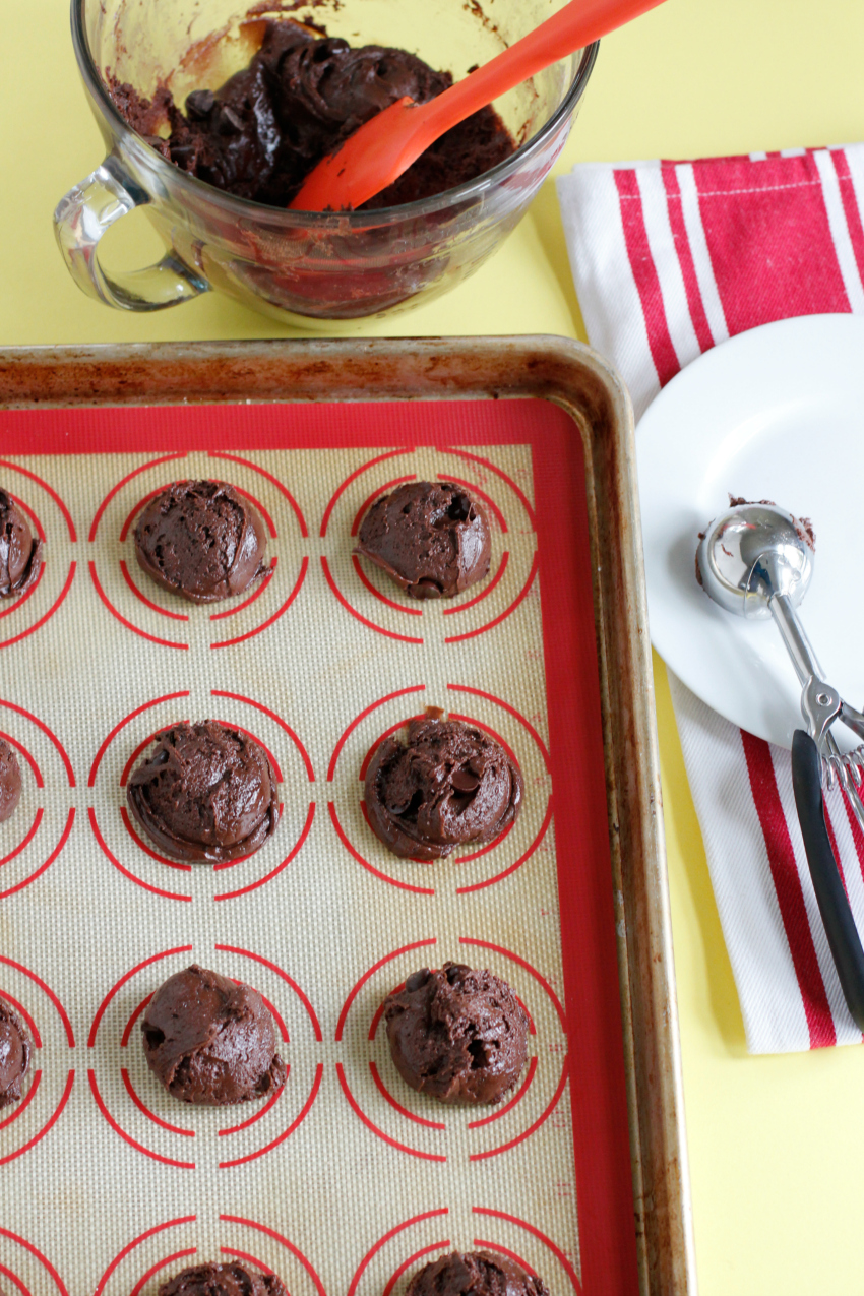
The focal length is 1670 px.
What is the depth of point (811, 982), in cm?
68.4
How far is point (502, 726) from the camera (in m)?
0.674
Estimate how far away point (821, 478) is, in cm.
72.9
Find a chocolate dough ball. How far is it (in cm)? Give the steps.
Location: (440, 790)
Edge pixels: (367, 804), (519, 774)
Apparent size = √((519 - 367)² + (804 - 774)²) = 155 px
Physical size ≈ 6.1 cm
Depth = focal length · physical size / apparent size = 1670 · 6.1 / 155 = 65.7 cm
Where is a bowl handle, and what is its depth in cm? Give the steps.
Location: (90, 229)
Edge pixels: (74, 188), (164, 307)
Apparent size = √((164 - 74)² + (307 - 188)²) = 149 px
Physical size ≈ 5.5 cm
Depth = focal length · physical size / apparent size = 1670 · 5.5 / 149 = 61.6 cm
